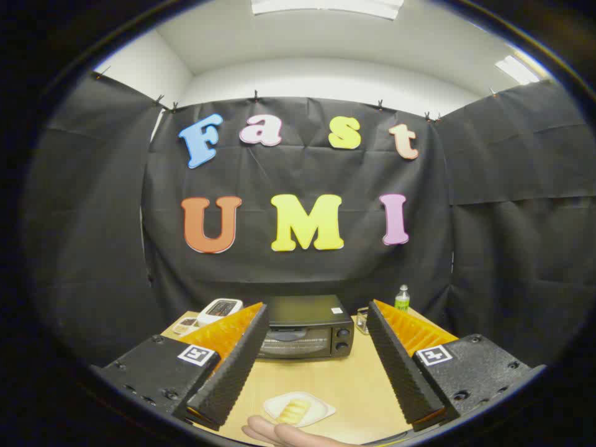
Find the difference in distance from the camera, pixel x=433, y=216 versus the black toaster oven seen at x=307, y=328. Round it. -> 19 inches
Which lies at the greater depth: the small dish seen at x=186, y=325 or pixel x=180, y=194? -> pixel x=180, y=194
Identify whichever of the green-capped bottle seen at x=401, y=298 and pixel x=246, y=274 lies farther from the camera. -> pixel x=246, y=274
Can you measure the black toaster oven seen at x=307, y=328 to the green-capped bottle seen at x=401, y=298? Round it. -> 16 inches
How much extra depth does pixel x=244, y=256 have over pixel x=362, y=356? Round it. -> 16 inches
What's the z-distance of pixel x=207, y=166 from the camera? Round it. -> 37 inches
Pixel x=464, y=238 is how far from the camera? Round it. -> 33 inches
